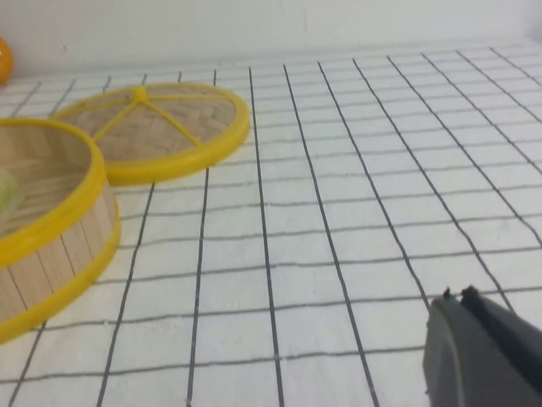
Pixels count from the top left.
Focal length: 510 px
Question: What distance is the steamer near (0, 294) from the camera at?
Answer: about 29.2 centimetres

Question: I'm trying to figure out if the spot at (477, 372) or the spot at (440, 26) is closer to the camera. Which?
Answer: the spot at (477, 372)

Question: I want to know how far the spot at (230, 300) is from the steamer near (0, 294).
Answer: about 13.5 centimetres

